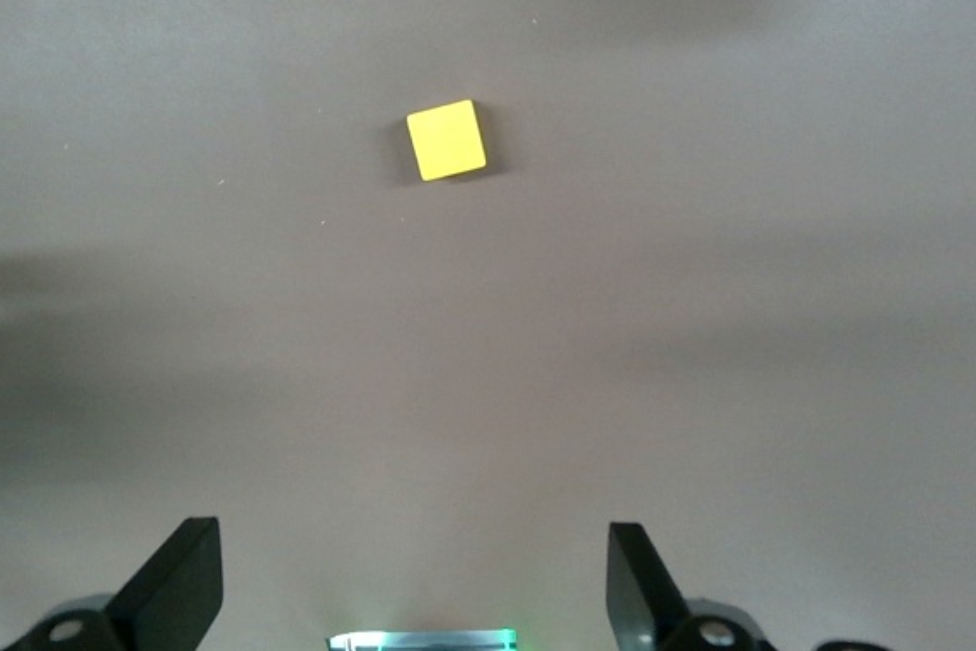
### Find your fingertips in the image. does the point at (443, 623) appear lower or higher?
lower

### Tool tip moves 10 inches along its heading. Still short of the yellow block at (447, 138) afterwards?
yes

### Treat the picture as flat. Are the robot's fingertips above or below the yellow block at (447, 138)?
below

